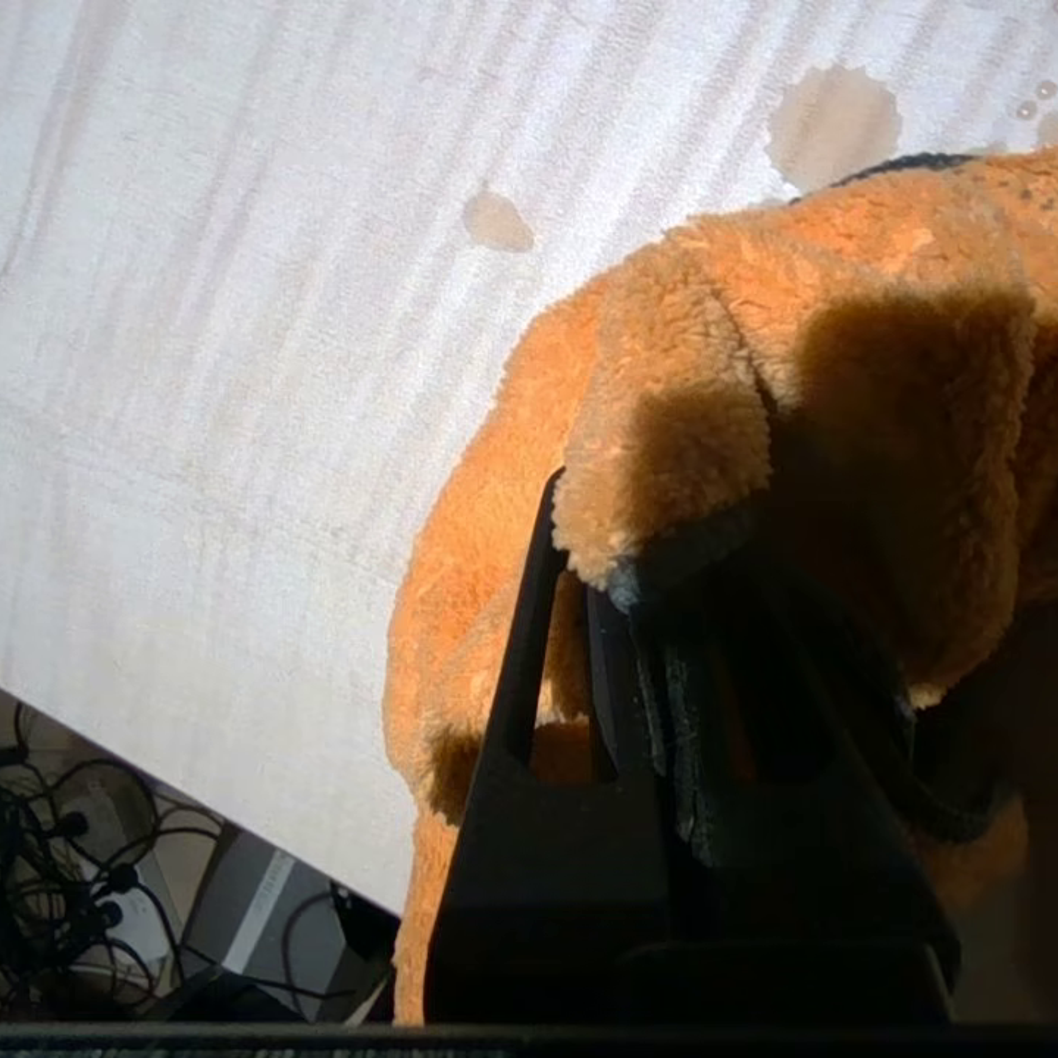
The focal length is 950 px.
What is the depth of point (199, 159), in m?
0.197
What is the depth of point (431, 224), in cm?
18.4
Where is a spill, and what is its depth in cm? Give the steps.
Pixel: (836, 115)
Endpoints: (768, 150), (893, 95)
Size in pixels = √((893 - 768)² + (150 - 95)²) = 137 px
Actual size ≈ 2.2 cm
Distance = focal length · actual size / size in pixels = 950 · 2.2 / 137 = 15.3 cm
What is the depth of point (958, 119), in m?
0.154
